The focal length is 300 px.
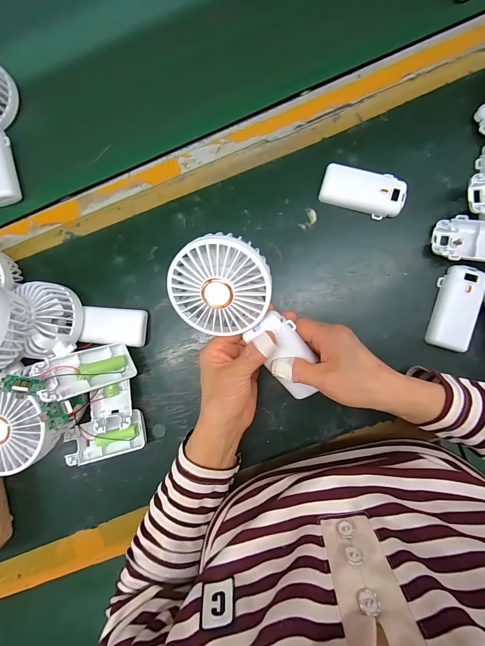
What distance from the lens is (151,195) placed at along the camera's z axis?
1.216ft

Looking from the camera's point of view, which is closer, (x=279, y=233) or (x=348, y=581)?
(x=348, y=581)

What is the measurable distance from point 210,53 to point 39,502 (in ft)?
2.097

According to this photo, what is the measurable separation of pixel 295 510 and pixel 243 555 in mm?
50

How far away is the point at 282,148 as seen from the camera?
0.358 meters

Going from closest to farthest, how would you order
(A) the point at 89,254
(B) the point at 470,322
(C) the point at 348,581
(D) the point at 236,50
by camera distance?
1. (C) the point at 348,581
2. (B) the point at 470,322
3. (A) the point at 89,254
4. (D) the point at 236,50

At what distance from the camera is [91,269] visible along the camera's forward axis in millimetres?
374

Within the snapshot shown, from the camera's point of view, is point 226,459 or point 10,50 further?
point 10,50

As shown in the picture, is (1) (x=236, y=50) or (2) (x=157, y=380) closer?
(2) (x=157, y=380)

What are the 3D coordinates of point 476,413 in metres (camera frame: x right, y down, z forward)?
(0.195, 0.075, 0.250)

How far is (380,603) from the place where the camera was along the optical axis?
7.13 inches

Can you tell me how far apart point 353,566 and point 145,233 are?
37.7 centimetres

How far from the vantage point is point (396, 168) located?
13.78 inches

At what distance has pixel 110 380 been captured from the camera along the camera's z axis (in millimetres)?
330

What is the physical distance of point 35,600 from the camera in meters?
1.318

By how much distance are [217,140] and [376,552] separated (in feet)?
1.399

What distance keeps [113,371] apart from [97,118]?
0.362 meters

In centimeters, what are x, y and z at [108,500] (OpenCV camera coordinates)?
(-16.4, 21.8, 37.4)

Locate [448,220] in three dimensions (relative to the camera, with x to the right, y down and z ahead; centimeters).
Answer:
(23.5, -11.7, 33.8)

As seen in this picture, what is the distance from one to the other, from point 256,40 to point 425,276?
394 millimetres

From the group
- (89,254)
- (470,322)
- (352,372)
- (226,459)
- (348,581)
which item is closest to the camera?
(348,581)

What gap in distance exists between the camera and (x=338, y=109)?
0.353 meters

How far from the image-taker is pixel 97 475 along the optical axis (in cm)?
37.9
